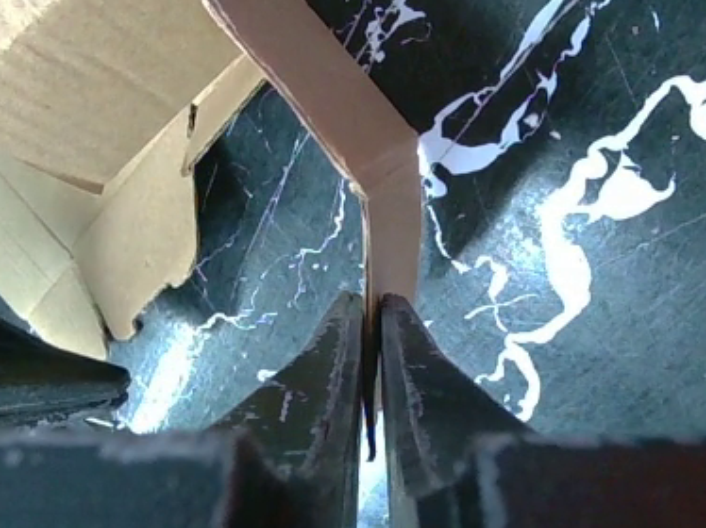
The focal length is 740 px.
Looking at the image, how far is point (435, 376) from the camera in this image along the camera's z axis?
0.322ft

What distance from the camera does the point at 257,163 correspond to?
0.230 m

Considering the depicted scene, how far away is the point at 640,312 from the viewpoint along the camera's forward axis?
7.76 inches

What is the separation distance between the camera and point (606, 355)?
0.207 metres

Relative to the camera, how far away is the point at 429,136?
8.04 inches

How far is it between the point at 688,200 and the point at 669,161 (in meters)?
0.011

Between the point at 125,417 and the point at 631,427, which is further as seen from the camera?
the point at 125,417

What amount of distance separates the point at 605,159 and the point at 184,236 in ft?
0.428

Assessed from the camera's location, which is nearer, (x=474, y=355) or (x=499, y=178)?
(x=499, y=178)

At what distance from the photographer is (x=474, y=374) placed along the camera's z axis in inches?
8.96

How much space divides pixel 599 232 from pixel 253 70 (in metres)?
0.107

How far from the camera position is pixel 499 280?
0.694 ft

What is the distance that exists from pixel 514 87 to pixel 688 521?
167 mm

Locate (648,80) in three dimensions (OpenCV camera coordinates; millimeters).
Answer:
(71, -44, 172)

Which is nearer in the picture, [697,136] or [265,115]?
[697,136]

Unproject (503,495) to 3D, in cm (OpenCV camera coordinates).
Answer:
(0.7, 1.0, 3.3)

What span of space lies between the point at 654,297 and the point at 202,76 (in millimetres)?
141

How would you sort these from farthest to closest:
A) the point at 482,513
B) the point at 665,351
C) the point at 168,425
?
the point at 168,425
the point at 665,351
the point at 482,513

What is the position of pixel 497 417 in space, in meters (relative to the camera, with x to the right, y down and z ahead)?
(0.017, 0.017, 0.085)

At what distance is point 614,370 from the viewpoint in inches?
8.18

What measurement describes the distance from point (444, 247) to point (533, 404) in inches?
2.17

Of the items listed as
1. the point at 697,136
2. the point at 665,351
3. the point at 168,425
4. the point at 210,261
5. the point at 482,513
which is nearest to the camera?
the point at 482,513

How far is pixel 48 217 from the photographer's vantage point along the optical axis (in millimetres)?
270
